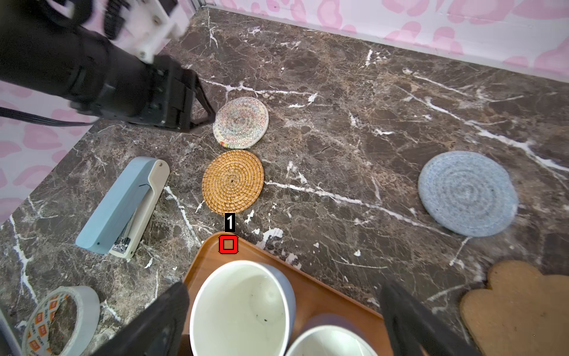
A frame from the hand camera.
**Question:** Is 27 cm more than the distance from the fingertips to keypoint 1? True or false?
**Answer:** True.

